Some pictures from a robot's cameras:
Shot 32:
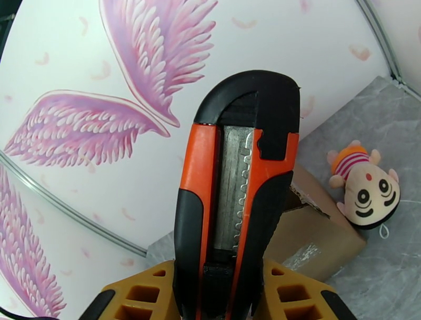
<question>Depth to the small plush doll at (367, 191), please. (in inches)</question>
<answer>approx. 10.4 in</answer>
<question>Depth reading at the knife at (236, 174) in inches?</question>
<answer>approx. 2.8 in</answer>
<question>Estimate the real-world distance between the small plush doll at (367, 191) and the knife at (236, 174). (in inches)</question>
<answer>approx. 11.5 in</answer>
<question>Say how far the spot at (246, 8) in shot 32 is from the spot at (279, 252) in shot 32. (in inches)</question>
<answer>approx. 18.3 in</answer>
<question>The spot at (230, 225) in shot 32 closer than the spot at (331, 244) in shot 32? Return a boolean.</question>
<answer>true</answer>
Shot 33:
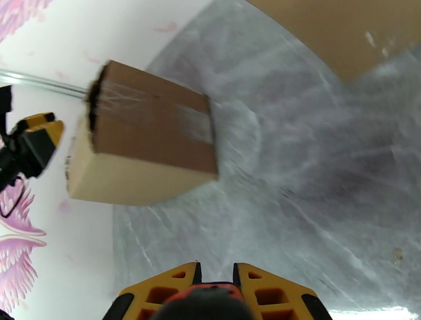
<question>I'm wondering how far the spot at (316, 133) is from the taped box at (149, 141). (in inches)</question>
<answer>approx. 6.7 in</answer>
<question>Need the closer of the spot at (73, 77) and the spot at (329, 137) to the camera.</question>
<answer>the spot at (329, 137)</answer>
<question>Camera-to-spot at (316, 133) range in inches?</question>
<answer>approx. 7.6 in</answer>
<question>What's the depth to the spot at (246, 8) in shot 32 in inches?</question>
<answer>approx. 15.5 in</answer>
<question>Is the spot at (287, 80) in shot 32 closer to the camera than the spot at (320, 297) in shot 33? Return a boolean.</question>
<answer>true</answer>
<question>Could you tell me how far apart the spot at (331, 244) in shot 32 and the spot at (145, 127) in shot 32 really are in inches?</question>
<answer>approx. 20.1 in</answer>
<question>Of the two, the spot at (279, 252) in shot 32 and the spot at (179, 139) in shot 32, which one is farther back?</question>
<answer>the spot at (179, 139) in shot 32</answer>
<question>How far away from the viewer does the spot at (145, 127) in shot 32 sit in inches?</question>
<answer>approx. 22.5 in</answer>
